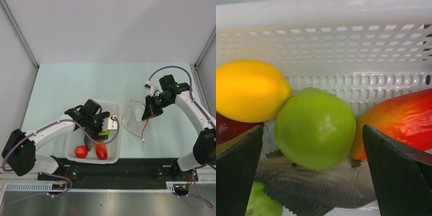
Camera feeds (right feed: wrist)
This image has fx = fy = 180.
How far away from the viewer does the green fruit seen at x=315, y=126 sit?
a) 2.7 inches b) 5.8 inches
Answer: b) 5.8 inches
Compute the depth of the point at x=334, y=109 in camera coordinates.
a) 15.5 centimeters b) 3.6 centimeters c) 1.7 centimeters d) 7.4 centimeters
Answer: a) 15.5 centimeters
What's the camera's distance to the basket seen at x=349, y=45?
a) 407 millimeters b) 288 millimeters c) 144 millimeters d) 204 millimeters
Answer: c) 144 millimeters
